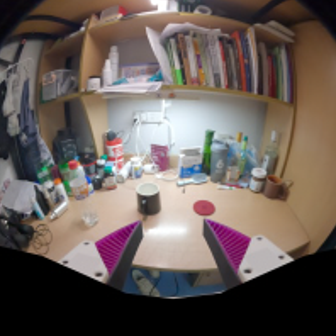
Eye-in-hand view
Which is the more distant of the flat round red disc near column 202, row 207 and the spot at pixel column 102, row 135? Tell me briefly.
Probably the spot at pixel column 102, row 135.
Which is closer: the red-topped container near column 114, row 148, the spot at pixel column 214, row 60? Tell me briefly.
The spot at pixel column 214, row 60, I think.
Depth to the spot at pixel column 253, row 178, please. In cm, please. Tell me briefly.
Depth: 67.6 centimetres.
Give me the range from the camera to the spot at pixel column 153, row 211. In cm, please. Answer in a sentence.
That's 56.1 centimetres.
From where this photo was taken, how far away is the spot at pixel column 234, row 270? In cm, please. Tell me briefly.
Estimated at 6.3 centimetres.
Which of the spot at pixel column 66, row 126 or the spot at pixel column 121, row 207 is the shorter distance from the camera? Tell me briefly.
Going with the spot at pixel column 121, row 207.
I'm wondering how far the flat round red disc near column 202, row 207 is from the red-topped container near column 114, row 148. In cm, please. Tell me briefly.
Estimated: 57.5 centimetres.
